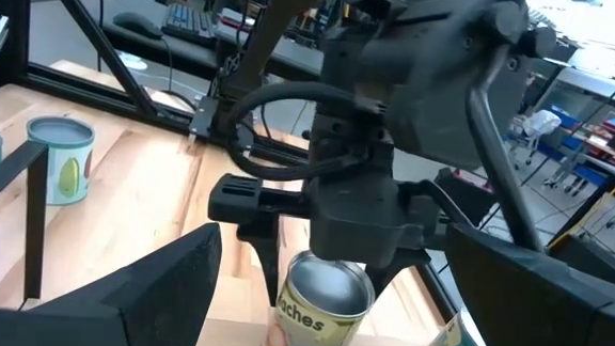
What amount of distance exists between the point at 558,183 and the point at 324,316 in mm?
5866

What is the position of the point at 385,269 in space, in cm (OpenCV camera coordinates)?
(6.0, 7.4, 26.2)

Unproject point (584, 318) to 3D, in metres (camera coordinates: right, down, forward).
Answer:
(0.049, 0.026, 0.060)

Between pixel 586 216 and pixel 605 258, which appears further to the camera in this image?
pixel 586 216

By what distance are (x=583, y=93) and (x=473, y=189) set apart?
3153 mm

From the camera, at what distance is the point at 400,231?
0.637ft

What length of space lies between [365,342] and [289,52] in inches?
36.37

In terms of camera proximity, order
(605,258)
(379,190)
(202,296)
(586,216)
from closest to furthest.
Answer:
(202,296)
(379,190)
(605,258)
(586,216)

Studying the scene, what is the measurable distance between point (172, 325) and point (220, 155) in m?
0.605

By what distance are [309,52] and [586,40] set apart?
5.111 m

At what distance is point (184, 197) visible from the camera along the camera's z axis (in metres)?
0.510

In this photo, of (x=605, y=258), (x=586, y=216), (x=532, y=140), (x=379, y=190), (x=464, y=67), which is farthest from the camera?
(x=532, y=140)

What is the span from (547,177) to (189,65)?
5.522 m

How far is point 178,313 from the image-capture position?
0.253ft

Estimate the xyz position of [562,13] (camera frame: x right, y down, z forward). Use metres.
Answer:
(3.382, -2.118, 4.579)

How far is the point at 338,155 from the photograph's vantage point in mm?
225

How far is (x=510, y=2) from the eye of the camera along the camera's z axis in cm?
14.9

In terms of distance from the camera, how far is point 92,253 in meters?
0.365

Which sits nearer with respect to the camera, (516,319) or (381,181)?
(516,319)

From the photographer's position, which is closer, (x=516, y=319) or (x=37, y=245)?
(x=516, y=319)

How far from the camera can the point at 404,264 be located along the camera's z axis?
0.256m

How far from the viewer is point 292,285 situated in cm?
24.9

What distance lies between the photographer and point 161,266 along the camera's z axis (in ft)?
0.241
